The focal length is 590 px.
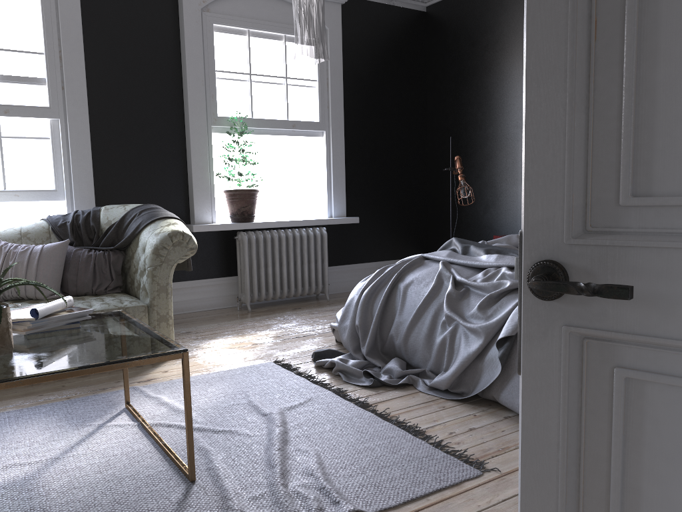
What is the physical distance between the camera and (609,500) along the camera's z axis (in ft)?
3.69

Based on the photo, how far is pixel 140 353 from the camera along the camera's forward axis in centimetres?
232

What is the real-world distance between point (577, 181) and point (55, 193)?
17.1 feet

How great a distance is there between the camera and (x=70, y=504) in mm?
2278

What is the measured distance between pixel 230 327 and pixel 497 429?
307cm

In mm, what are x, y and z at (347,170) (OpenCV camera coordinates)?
(84, -1169, 7088)

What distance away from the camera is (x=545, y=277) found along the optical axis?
110 cm

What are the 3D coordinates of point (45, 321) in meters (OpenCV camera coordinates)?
(-1.33, 0.24, 2.67)

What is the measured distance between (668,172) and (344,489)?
70.1 inches

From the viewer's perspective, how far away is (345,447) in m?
2.74

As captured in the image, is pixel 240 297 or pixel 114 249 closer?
pixel 114 249

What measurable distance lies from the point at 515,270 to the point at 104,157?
5192mm

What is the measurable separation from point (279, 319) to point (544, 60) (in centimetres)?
477

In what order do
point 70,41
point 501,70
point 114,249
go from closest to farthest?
point 114,249, point 70,41, point 501,70

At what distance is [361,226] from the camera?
727cm

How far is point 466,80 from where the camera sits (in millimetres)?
7058

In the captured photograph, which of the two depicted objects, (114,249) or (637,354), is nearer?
(637,354)

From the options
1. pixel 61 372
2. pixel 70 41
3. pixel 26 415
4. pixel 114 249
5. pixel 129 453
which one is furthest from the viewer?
pixel 70 41

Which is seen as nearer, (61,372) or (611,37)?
(611,37)

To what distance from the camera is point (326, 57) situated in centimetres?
306

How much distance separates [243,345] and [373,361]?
1319 mm

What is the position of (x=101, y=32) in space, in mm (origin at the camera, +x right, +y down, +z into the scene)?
(-2214, -2175, 5460)

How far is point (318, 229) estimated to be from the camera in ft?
21.3
